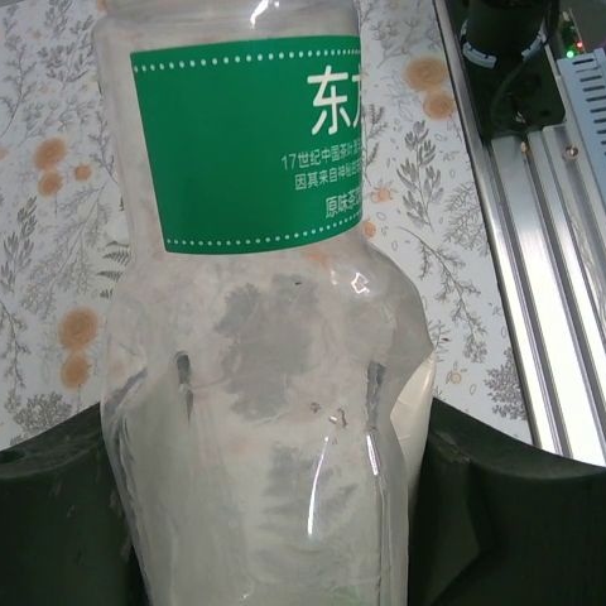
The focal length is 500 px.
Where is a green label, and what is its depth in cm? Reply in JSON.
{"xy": [251, 123], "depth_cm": 6.3}
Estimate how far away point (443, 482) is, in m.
0.08
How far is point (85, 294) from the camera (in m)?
0.47
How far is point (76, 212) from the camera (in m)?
0.51
